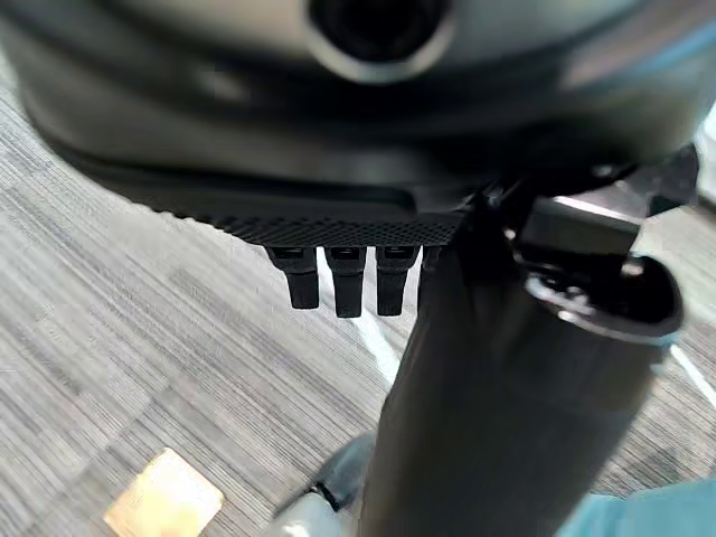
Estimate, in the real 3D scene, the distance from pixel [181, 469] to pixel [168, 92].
Looks like 655 mm.

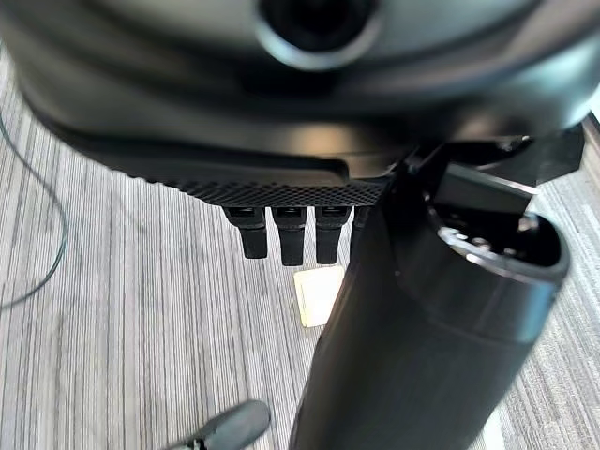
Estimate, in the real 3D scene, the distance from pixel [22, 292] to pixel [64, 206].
Looks like 204 mm.

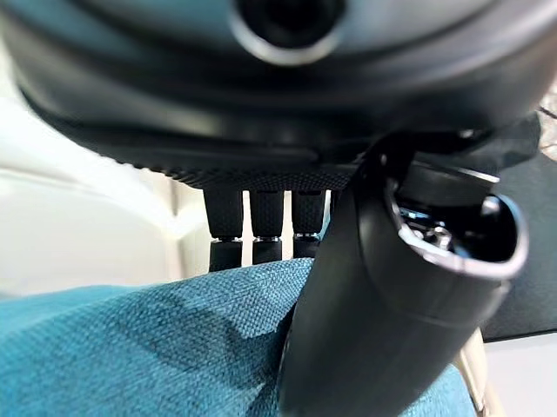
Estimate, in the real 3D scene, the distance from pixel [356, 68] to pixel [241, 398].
Looks like 103 mm.

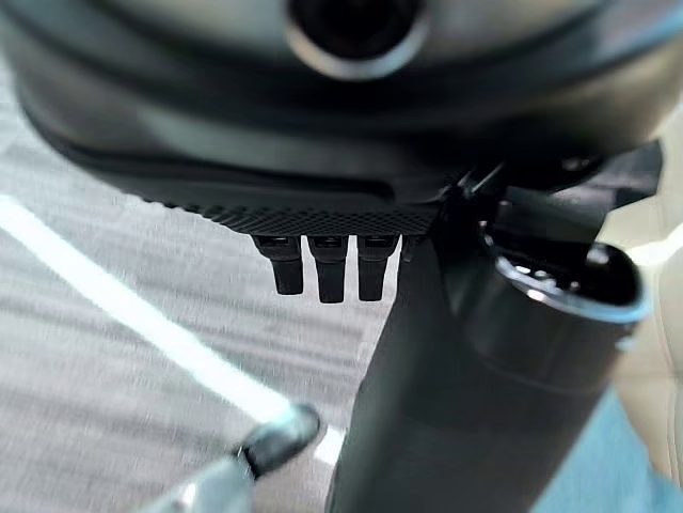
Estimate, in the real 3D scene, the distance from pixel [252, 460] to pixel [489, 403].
Looks like 557 mm.

